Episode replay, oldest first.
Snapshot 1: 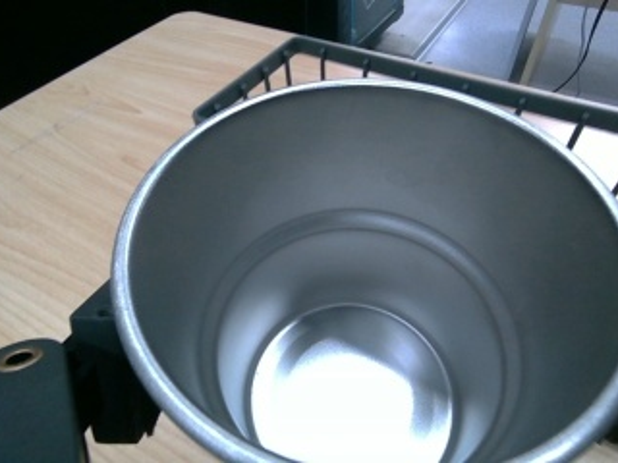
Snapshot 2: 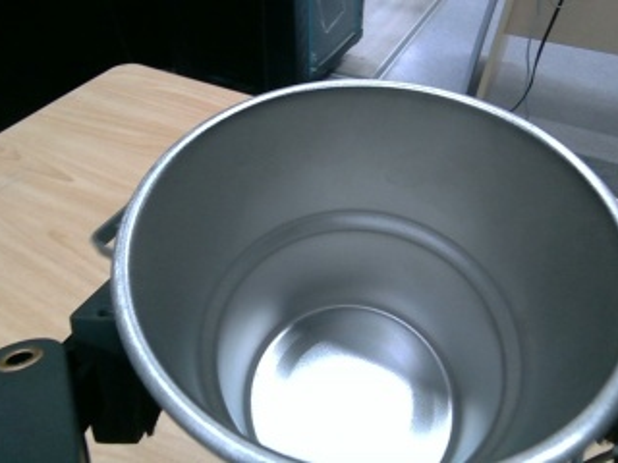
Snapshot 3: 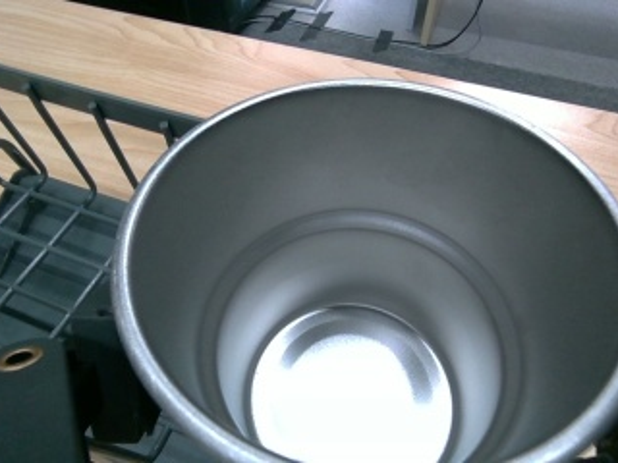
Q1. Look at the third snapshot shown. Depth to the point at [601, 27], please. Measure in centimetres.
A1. 148.4 cm

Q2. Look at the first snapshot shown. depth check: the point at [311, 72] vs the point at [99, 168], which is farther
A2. the point at [311, 72]

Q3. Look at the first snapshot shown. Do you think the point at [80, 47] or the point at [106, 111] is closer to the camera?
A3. the point at [106, 111]

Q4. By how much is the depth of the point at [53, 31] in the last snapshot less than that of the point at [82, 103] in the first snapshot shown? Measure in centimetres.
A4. 5.5 cm

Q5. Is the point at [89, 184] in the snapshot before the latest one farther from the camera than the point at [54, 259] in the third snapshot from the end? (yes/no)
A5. yes

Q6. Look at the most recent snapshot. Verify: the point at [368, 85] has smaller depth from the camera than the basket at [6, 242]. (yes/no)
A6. yes

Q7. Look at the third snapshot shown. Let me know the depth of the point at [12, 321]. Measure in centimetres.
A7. 17.5 cm

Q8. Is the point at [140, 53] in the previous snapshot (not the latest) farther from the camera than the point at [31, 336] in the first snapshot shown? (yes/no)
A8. yes

